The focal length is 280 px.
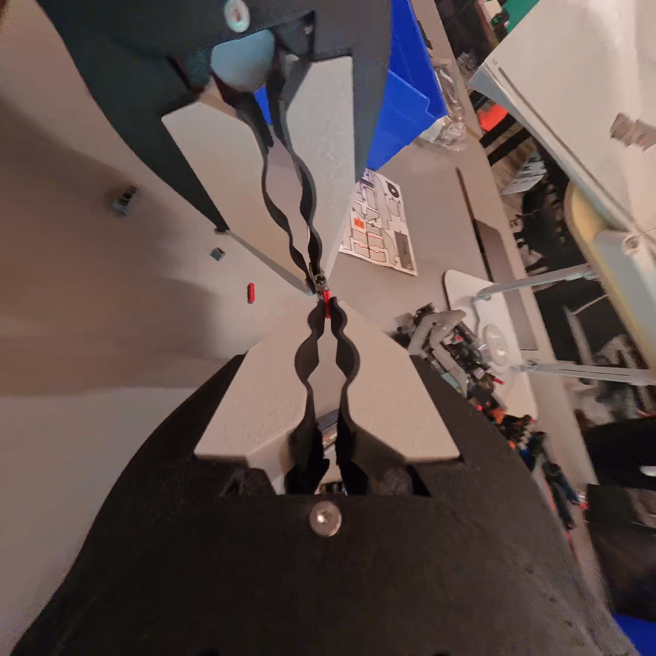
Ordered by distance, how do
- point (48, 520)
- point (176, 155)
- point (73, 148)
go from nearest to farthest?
point (176, 155) < point (48, 520) < point (73, 148)

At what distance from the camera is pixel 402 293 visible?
1.098ft

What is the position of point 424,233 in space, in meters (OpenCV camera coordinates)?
(0.141, -0.139, 0.404)

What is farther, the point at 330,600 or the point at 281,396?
the point at 281,396

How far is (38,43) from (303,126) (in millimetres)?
250

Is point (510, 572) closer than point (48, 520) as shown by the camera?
Yes

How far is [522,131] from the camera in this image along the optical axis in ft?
6.28

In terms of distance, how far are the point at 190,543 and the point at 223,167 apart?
10.8 cm

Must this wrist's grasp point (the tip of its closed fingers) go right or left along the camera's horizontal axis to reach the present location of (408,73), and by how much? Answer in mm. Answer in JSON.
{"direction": "right", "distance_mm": 99}

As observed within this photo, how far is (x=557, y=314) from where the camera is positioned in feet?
2.93

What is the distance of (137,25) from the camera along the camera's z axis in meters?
0.07

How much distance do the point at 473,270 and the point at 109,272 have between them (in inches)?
18.79

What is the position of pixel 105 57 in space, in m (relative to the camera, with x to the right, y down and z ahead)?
(-0.059, -0.072, 0.073)

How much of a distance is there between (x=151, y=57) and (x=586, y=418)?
8.374ft

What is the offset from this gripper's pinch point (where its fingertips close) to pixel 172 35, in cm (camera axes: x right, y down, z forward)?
(-4.1, -6.1, -8.1)

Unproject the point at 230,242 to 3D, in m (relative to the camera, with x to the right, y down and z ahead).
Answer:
(-0.081, -0.070, 0.228)

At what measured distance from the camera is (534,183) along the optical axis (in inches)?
93.05

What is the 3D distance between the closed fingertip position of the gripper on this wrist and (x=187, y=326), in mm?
106

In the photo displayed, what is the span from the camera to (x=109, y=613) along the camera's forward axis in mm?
39

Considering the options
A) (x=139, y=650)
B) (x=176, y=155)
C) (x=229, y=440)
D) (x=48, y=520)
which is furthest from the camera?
(x=48, y=520)

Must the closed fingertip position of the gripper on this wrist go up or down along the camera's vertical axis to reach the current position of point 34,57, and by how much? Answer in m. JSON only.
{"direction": "up", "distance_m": 0.169}

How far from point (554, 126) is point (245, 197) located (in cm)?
27.3

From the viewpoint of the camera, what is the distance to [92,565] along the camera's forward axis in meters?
0.05

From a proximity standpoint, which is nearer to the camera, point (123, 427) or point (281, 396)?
point (281, 396)

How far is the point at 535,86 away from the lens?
22.1 centimetres

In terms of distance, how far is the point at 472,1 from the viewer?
5.573 ft

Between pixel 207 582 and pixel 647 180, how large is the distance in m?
0.37
